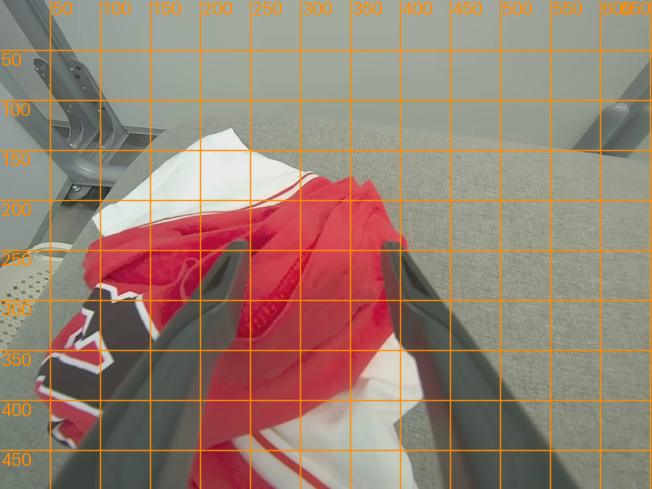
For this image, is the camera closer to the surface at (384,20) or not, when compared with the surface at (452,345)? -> no
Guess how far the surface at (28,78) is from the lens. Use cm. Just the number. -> 48.6
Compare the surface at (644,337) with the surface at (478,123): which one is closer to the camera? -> surface at (644,337)
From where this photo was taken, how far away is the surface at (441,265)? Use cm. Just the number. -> 21.0
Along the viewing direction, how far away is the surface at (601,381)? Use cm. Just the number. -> 17.7
